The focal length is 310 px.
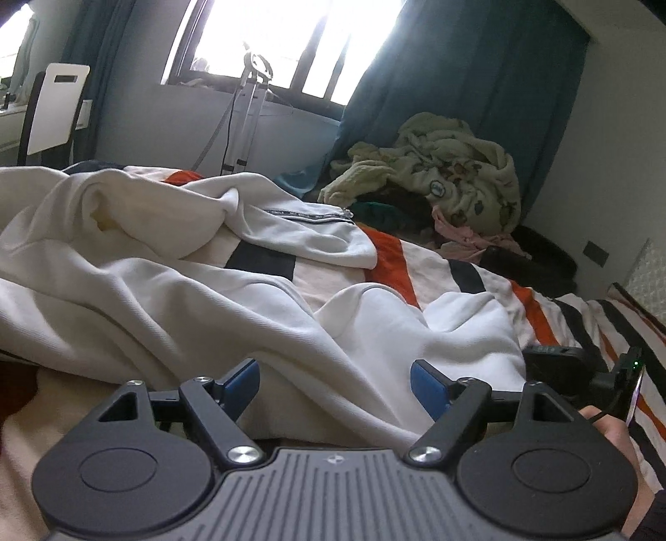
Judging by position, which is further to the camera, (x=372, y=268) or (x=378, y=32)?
(x=378, y=32)

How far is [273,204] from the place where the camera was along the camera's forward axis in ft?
1.971

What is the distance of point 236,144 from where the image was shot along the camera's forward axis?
143.2cm

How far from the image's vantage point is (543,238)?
1.664 m

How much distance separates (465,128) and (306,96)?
3.044 feet

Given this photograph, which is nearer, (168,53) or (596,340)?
(596,340)

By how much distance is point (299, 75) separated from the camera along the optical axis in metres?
1.494

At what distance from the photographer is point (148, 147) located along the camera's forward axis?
4.560 feet

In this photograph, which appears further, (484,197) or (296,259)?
(484,197)

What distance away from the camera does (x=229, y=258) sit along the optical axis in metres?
0.407

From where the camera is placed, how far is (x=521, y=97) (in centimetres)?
145.9

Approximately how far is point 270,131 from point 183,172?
115.3 centimetres

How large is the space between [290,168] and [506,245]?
121.2 cm

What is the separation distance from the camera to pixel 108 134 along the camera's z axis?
1273 mm

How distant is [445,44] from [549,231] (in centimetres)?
136.1

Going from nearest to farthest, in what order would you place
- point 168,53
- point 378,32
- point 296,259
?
point 296,259 < point 168,53 < point 378,32

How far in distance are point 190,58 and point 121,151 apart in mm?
691

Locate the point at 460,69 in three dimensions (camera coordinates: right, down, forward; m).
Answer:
(0.722, -1.286, 1.379)

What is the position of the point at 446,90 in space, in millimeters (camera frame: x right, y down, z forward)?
(628, -1145, 1452)

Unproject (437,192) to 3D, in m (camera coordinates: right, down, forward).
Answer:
(0.469, -0.449, 1.357)

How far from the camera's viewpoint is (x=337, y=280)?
1.544 feet

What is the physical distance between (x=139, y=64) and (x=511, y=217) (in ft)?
7.384

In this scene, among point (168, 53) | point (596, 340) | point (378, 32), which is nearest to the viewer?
point (596, 340)
